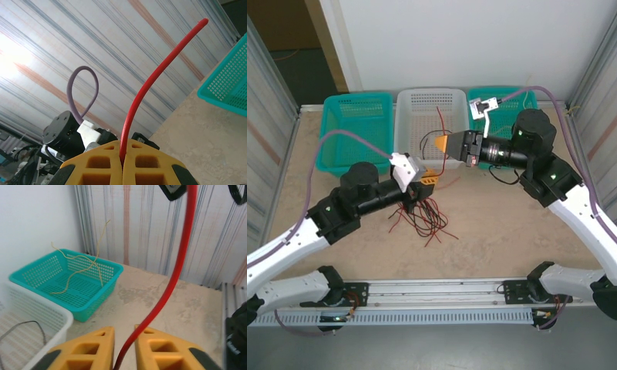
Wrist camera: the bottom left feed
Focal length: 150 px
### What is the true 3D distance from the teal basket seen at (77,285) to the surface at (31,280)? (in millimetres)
Approx. 180 mm.

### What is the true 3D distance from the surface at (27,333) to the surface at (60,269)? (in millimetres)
Approx. 330 mm.

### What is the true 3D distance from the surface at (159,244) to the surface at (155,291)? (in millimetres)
Approx. 234 mm.

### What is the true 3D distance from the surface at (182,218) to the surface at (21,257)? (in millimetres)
Approx. 698 mm.

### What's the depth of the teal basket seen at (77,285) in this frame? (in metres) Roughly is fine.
Approx. 0.64 m.

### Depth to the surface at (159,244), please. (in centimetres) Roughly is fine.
Approx. 71 cm.

